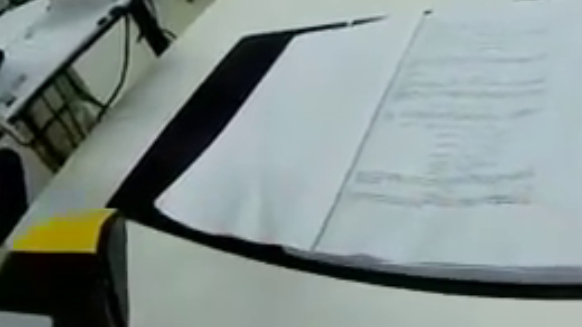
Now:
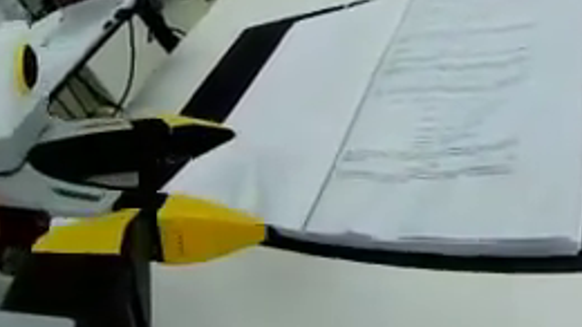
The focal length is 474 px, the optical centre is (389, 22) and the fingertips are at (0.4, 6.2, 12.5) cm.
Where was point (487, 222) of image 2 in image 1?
[504, 250]
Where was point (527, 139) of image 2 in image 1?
[543, 171]
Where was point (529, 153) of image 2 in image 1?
[545, 184]
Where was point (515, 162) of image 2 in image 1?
[532, 192]
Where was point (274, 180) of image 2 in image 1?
[280, 197]
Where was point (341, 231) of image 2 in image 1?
[353, 253]
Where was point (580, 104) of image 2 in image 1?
out of view
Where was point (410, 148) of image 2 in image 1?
[424, 174]
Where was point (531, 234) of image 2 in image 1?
[547, 262]
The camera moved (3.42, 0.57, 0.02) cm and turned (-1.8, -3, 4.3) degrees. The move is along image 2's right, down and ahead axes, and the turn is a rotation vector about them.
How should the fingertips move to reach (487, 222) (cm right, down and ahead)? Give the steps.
Match in image 1: (504, 250)
Lens distortion: too large to triangulate
Estimated depth ≈ 24.5 cm
Right of the camera ≈ 5.5 cm
Down from the camera ≈ 11.3 cm
Offset = (right, down, depth) − fingertips = (5.5, 11.3, 24.5) − (0.4, 6.2, 12.5) = (5.1, 5.1, 12.0) cm
Between the fingers? no
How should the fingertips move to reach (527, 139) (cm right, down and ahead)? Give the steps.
Match in image 1: (543, 171)
Lens distortion: too large to triangulate
Estimated depth ≈ 28.2 cm
Right of the camera ≈ 8.6 cm
Down from the camera ≈ 7.4 cm
Offset = (right, down, depth) − fingertips = (8.6, 7.4, 28.2) − (0.4, 6.2, 12.5) = (8.2, 1.2, 15.7) cm
Between the fingers? no
